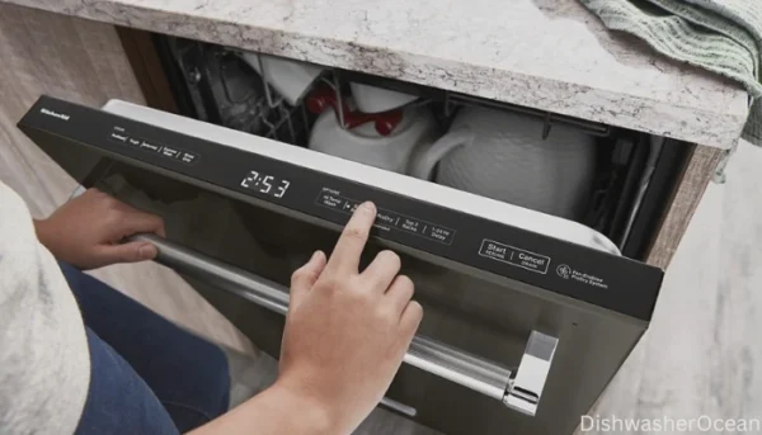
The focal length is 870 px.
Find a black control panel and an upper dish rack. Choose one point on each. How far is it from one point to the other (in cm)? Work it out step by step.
Black control panel: pixel (344, 198), depth ≈ 73.6 cm
Upper dish rack: pixel (301, 118), depth ≈ 107.4 cm
Offset in the image plane ≈ 12.6 cm
Depth offset = 107.4 - 73.6 = 33.8 cm
Distance = √(offset in the image plane² + depth offset²) = √(12.6² + 33.8²) = 36.1 cm
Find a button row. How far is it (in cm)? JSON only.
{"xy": [389, 218], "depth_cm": 72.2}
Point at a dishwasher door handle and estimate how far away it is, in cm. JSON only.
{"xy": [421, 349], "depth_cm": 80.4}
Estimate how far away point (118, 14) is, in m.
0.862
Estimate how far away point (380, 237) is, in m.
0.719
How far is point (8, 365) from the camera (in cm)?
56.5
